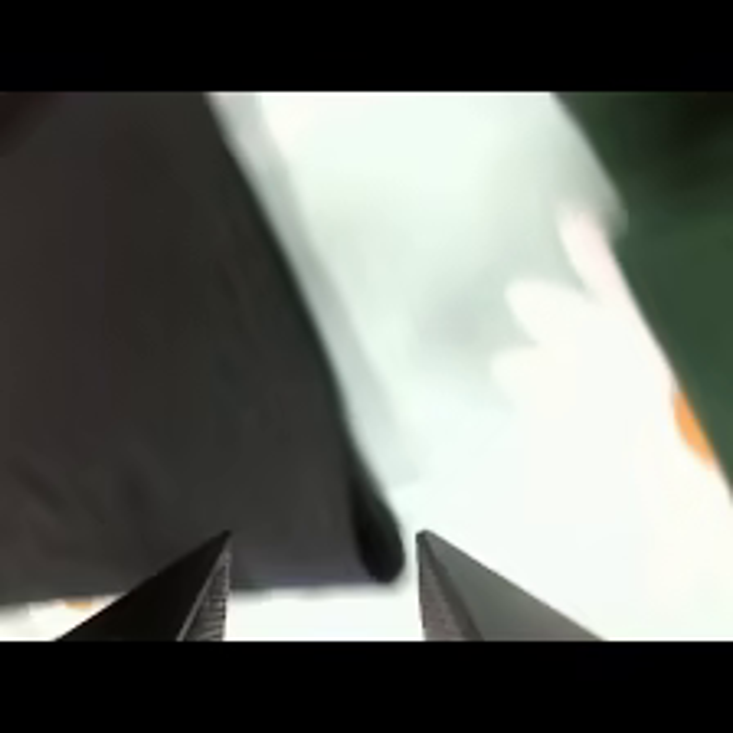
Relative to the camera, pixel (224, 328) sits at a depth of 25.4 cm.
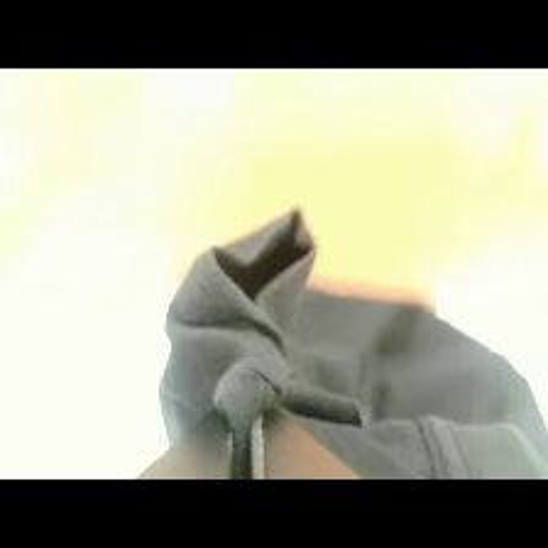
Relative to the camera, pixel (196, 453) sits at a depth of 14.5 cm.
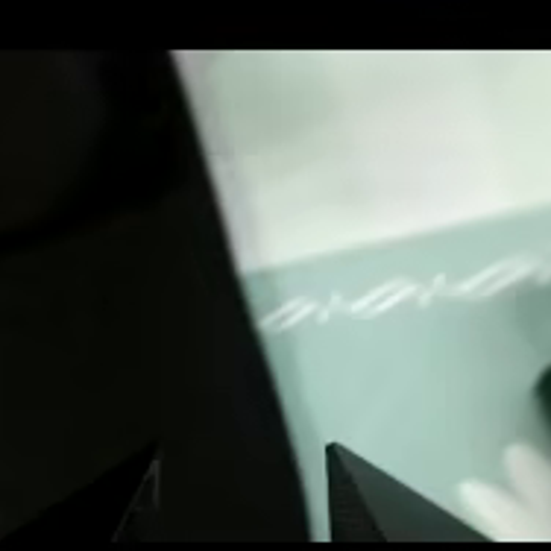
Relative to the camera, pixel (341, 206) sits at a depth of 22.4 cm.
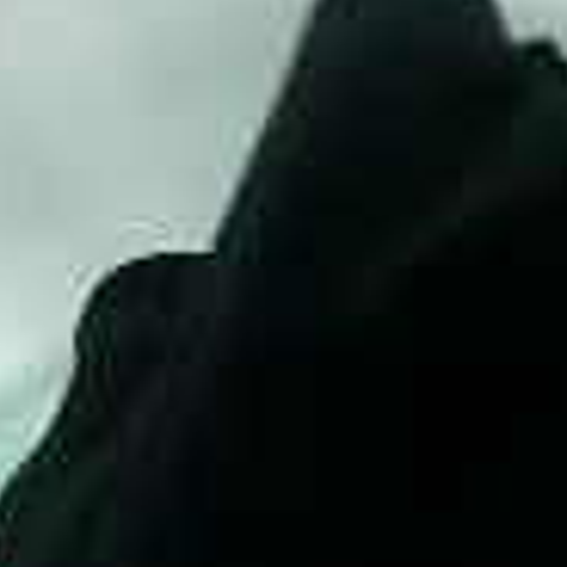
Relative to the camera, pixel (21, 194) sits at a depth of 51.6 cm.
